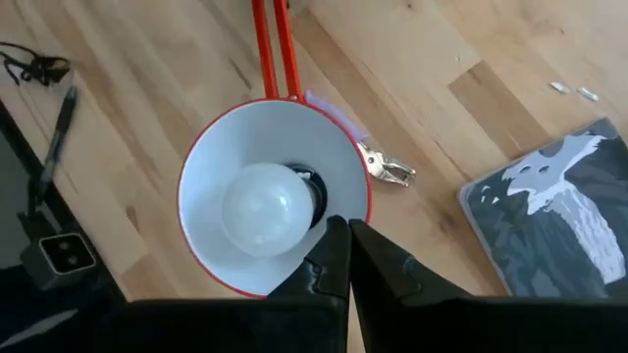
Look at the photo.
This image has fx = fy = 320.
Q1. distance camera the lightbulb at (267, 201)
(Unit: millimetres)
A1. 185

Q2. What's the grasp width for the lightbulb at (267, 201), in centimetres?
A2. 5

